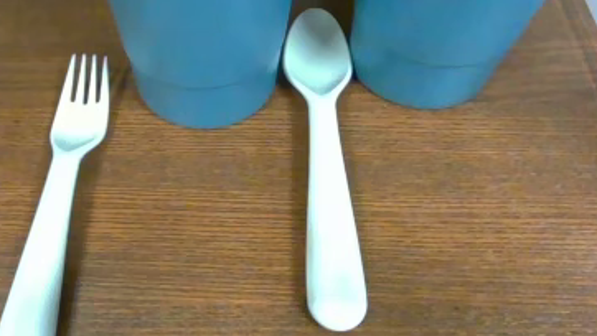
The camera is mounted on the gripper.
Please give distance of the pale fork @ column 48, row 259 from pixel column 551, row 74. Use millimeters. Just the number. 250
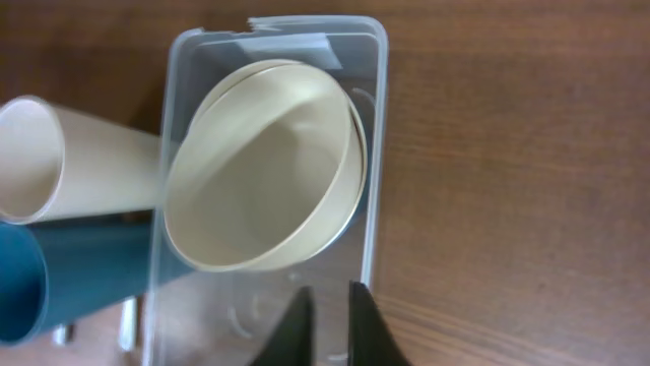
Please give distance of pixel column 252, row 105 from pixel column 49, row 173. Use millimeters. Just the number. 185
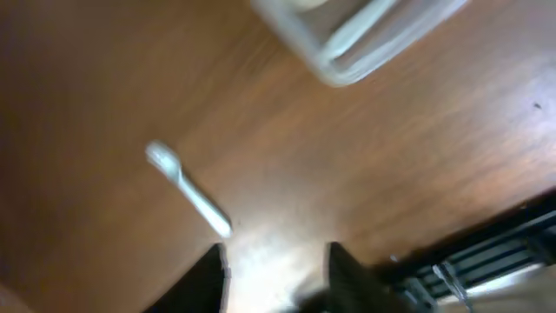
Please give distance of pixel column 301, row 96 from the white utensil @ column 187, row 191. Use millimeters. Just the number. 207
